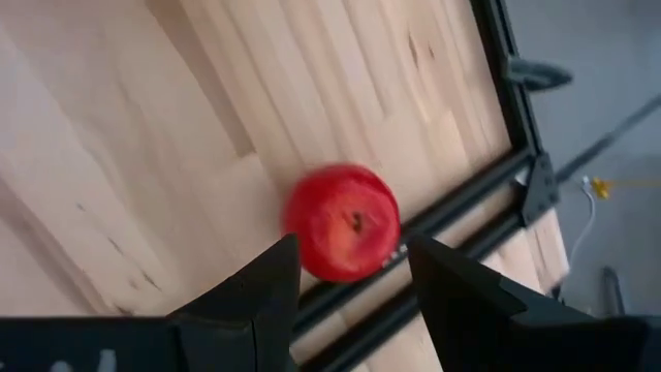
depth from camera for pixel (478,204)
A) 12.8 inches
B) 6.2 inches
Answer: A
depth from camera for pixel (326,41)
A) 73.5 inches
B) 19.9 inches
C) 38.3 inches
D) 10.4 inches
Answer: D
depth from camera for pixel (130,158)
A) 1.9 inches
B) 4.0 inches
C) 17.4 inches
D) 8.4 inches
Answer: D
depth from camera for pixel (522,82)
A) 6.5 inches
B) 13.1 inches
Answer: B
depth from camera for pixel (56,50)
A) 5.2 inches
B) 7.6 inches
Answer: B
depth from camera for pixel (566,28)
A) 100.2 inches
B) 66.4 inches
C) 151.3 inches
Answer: B
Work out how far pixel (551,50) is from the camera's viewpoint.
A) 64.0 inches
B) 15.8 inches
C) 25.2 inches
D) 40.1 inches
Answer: A
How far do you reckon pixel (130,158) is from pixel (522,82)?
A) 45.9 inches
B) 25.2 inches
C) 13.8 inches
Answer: C
